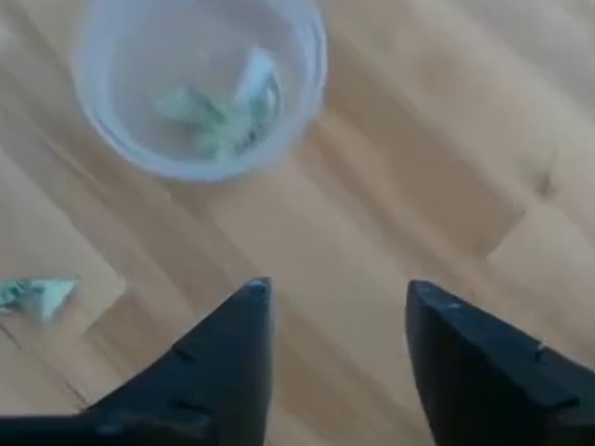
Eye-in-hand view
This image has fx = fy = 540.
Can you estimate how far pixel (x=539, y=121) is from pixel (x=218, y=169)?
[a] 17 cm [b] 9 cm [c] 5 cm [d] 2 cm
a
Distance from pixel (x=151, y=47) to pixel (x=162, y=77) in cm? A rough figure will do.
2 cm.
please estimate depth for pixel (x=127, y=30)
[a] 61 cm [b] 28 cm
b
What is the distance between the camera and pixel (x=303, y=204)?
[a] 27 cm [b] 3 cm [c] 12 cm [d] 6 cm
a
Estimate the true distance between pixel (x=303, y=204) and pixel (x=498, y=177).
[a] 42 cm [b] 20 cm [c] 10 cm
c
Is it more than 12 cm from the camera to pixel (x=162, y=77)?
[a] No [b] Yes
b
